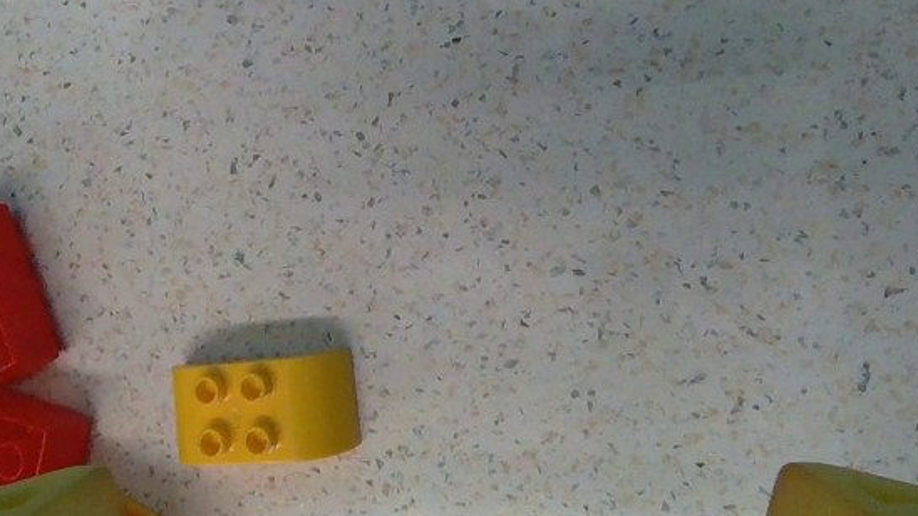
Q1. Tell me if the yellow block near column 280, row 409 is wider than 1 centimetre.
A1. Yes

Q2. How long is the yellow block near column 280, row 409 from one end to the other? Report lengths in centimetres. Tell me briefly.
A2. End to end, the yellow block near column 280, row 409 spans about 5.7 centimetres.

